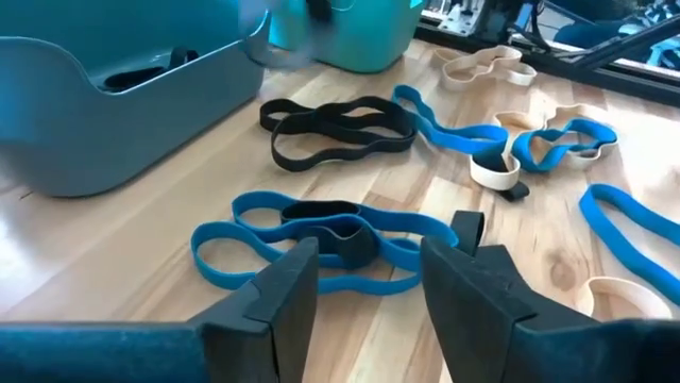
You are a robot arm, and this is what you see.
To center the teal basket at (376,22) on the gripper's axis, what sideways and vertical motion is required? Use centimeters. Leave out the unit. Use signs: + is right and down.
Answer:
(2.8, -10.6)
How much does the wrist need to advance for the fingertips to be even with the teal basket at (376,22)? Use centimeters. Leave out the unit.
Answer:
34.0
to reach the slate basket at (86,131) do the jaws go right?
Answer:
No
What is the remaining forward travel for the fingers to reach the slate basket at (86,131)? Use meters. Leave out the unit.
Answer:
0.112
